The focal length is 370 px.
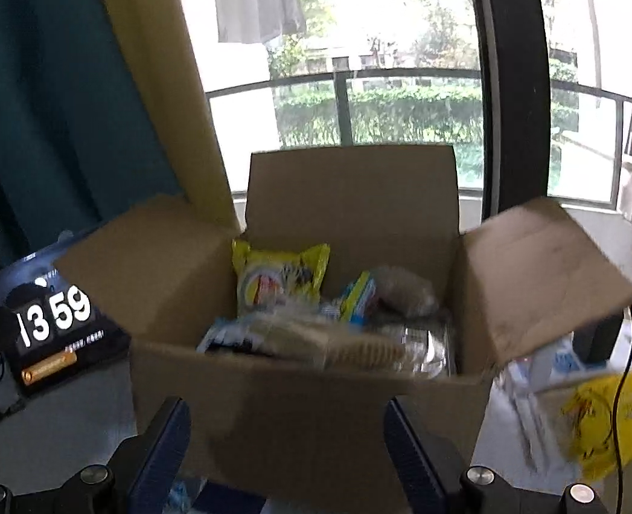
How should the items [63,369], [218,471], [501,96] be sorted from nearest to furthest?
[218,471], [501,96], [63,369]

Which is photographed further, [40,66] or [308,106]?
[308,106]

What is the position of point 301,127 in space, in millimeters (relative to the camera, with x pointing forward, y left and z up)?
(1823, 65, 665)

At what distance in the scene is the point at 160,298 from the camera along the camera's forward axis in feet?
1.036

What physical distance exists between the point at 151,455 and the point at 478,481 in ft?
0.256

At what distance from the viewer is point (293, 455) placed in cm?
22.5

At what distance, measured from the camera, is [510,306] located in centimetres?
24.4

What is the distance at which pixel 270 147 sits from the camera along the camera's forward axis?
1.904 metres

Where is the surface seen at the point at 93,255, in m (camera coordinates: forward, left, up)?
(0.309, 0.210, 0.006)

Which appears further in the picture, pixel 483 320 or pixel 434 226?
pixel 434 226

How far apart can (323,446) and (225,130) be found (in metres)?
1.951

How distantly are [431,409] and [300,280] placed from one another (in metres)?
0.246

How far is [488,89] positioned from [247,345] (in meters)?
0.390

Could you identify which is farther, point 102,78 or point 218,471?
point 102,78

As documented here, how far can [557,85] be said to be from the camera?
4.772 ft

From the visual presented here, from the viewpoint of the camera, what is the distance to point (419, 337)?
1.040ft

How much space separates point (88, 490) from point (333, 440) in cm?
18.5

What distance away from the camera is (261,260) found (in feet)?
1.386

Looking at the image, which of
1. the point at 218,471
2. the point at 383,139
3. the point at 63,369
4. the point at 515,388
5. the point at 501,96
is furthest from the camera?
the point at 383,139

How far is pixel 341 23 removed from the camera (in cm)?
155.3

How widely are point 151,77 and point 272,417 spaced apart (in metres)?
0.368

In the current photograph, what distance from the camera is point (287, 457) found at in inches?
8.90

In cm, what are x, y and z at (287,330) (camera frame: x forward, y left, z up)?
(24.4, 1.9, -4.9)
